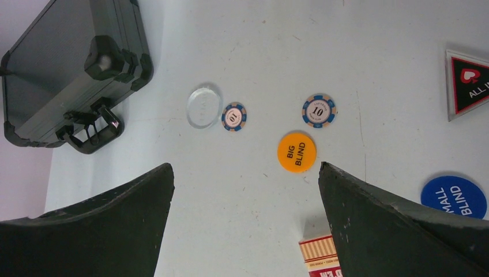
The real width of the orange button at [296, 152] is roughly 48 millimeters.
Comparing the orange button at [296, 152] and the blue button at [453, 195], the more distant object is the orange button.
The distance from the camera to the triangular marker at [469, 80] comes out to 232 millimeters.
